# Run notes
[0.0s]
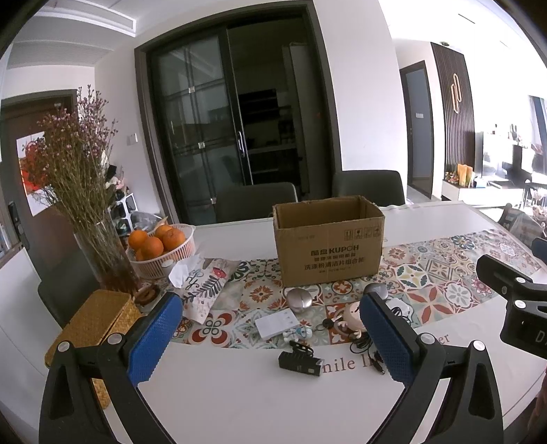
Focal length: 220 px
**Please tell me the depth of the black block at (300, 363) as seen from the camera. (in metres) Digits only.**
0.273

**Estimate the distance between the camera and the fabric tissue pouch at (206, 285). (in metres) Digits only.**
0.444

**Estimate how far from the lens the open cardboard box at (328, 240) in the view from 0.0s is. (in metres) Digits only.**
0.414

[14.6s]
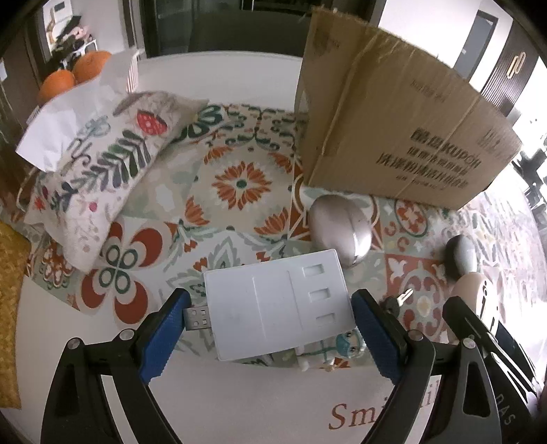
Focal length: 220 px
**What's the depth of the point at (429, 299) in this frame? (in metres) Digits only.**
0.159

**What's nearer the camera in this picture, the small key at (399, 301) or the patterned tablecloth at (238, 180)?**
small key

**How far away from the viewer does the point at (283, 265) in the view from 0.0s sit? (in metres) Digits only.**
0.439

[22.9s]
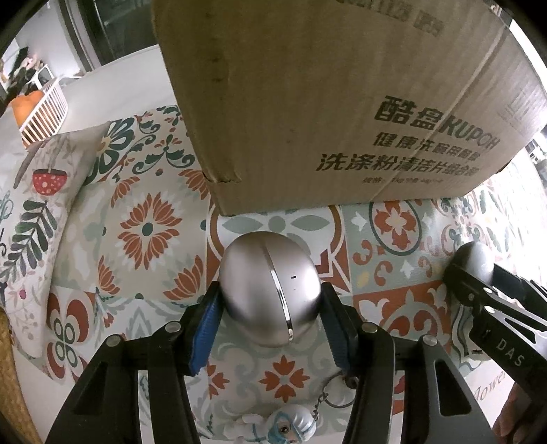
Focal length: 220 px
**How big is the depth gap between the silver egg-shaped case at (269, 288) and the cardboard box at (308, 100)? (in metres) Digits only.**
0.030

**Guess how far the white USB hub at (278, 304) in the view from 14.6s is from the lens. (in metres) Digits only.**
0.103

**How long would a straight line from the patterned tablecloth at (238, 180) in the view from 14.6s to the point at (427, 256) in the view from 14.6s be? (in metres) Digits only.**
0.210

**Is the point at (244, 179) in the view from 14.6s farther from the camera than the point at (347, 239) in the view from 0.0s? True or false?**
False

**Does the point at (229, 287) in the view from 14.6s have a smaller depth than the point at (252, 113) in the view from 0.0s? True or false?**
True

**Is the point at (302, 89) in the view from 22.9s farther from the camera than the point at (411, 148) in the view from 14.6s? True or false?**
False

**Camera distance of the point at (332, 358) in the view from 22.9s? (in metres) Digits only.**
0.108

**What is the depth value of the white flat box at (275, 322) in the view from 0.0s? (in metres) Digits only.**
0.369

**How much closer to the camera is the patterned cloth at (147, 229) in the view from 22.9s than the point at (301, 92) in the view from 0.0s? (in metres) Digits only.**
1.409

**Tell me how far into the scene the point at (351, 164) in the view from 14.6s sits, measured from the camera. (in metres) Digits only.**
0.166

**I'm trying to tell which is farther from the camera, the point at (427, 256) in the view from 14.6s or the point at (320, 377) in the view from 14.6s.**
point at (427, 256) in the view from 14.6s

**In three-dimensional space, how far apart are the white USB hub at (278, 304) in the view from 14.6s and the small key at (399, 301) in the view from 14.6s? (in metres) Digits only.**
0.121

